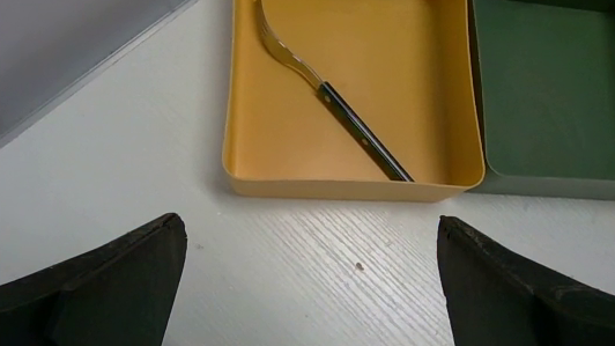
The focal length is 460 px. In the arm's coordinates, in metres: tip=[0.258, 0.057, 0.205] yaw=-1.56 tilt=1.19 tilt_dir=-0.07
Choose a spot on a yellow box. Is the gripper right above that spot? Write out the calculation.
Yellow box: at (371, 10)
Going straight down, the gripper lands at: (267, 274)
Error right in the picture ≈ 0.084 m
Error up in the picture ≈ 0.233 m
Picture right, in the arm's axes = (cos(yaw), sin(yaw)) = (cos(-1.56), sin(-1.56)) = (0.011, -1.000)
Picture up, in the arm's axes = (-sin(yaw), cos(yaw)) = (1.000, 0.011)
Move = error right × picture right + error up × picture up = 0.084 × (0.011, -1.000) + 0.233 × (1.000, 0.011) = (0.234, -0.081) m
Goal = tip + move = (0.258, 0.057) + (0.234, -0.081) = (0.492, -0.024) m
Distance to move = √(0.234² + (-0.081)²) = 0.248 m
Lined up (within 0.02 m)? 0.248 ≥ 0.02, so no
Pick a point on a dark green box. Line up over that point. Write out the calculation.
Dark green box: at (582, 94)
Going straight down, the gripper lands at: (267, 274)
Error right in the picture ≈ 0.283 m
Error up in the picture ≈ 0.167 m
Picture right, in the arm's axes = (cos(yaw), sin(yaw)) = (cos(-1.56), sin(-1.56)) = (0.011, -1.000)
Picture up, in the arm's axes = (-sin(yaw), cos(yaw)) = (1.000, 0.011)
Move = error right × picture right + error up × picture up = 0.283 × (0.011, -1.000) + 0.167 × (1.000, 0.011) = (0.170, -0.281) m
Goal = tip + move = (0.258, 0.057) + (0.170, -0.281) = (0.428, -0.224) m
Distance to move = √(0.170² + (-0.281)²) = 0.328 m
Lined up before moving (within 0.02 m)? 0.328 ≥ 0.02, so no
